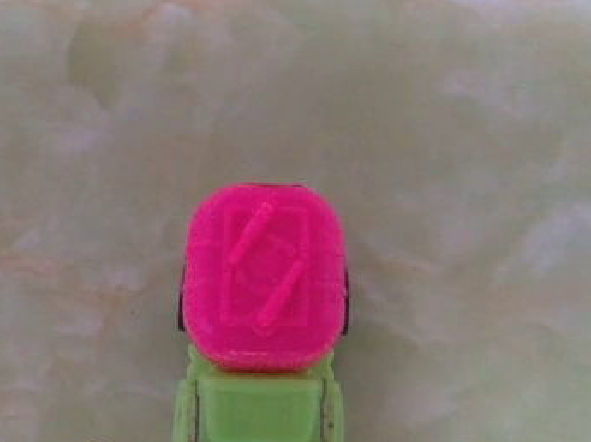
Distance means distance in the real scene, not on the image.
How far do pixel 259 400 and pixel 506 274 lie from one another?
6.3 cm

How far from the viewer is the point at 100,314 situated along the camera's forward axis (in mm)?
131

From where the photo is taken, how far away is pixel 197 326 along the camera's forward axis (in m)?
0.100

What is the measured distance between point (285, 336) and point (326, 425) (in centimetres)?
1.8

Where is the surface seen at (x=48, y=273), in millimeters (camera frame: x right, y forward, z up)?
(-49, 132, -10)

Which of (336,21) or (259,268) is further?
(336,21)

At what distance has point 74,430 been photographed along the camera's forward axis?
12.6 centimetres

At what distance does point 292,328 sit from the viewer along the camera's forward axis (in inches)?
3.92

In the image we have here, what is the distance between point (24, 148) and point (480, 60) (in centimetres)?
9.8

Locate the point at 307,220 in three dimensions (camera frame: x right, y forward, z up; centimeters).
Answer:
(0.2, 10.5, 0.0)

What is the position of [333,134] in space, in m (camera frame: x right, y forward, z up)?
(0.008, 0.141, 0.018)

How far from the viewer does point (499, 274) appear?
138 millimetres

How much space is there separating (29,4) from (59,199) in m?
0.044

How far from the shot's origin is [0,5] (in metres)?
0.142

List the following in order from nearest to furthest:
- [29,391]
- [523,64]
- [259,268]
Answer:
[259,268], [29,391], [523,64]

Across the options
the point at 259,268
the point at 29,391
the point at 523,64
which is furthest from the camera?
the point at 523,64

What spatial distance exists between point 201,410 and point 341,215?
2.09 inches

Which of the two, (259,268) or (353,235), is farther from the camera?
(353,235)

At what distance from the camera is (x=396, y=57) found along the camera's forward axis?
14.6cm

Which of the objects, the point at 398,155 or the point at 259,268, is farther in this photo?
the point at 398,155

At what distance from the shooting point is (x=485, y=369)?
0.440ft

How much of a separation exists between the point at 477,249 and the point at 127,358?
0.241ft

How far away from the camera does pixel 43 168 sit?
136 mm
